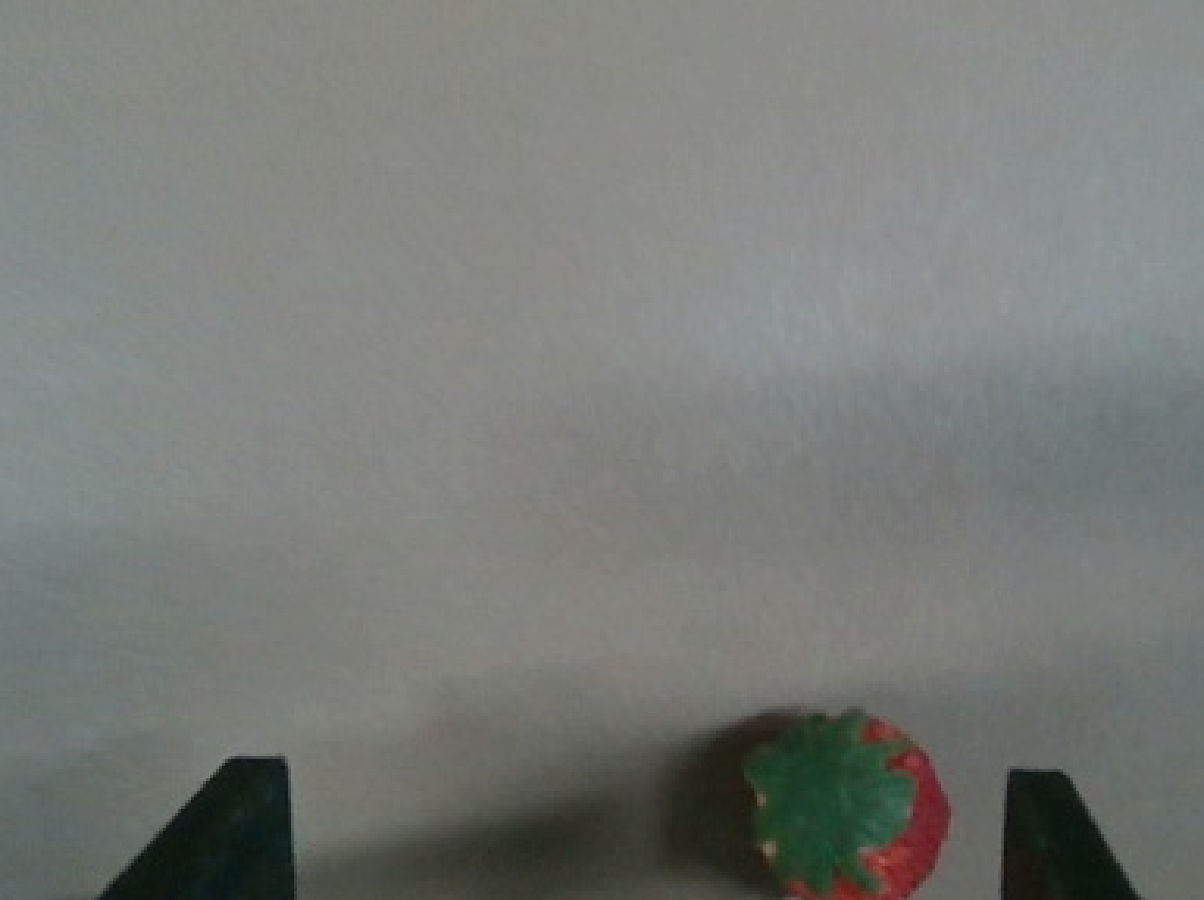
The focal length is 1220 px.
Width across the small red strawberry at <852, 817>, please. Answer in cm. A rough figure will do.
3 cm

